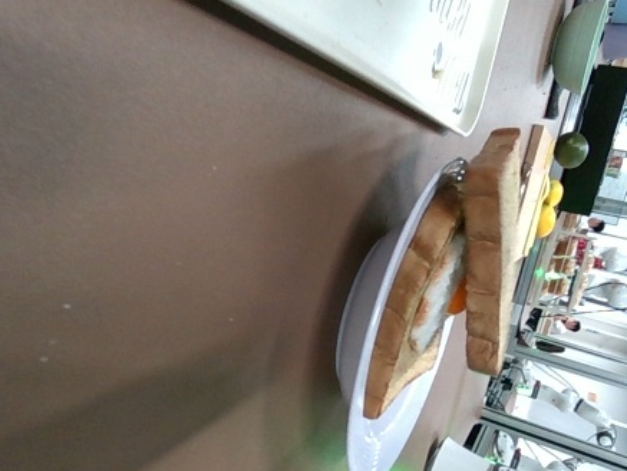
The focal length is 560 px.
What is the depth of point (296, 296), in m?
0.26
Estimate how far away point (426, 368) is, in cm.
40.2
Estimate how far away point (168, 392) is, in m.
0.19
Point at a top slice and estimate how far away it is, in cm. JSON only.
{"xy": [494, 249], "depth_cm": 29.7}
